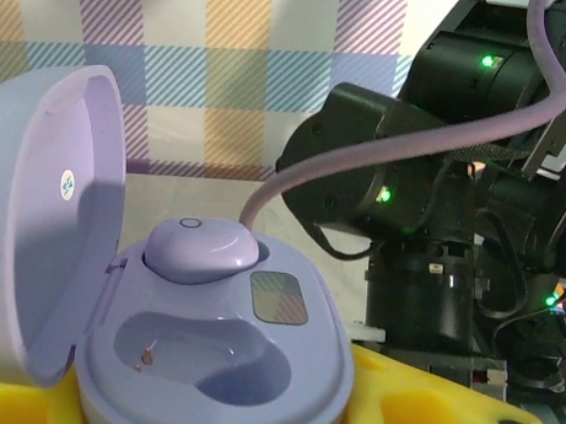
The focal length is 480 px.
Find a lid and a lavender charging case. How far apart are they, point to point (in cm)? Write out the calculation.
Lid: at (37, 256), depth ≈ 7.5 cm
Lavender charging case: at (216, 381), depth ≈ 6.7 cm
Gap in the image plane ≈ 3.2 cm
Depth gap = 7.5 − 6.7 = 0.8 cm
Distance = √(gap in the image plane² + depth gap²) = √(3.2² + 0.8²) = 3.3 cm
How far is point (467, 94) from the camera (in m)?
0.247
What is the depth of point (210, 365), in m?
0.069
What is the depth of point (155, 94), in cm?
71.3
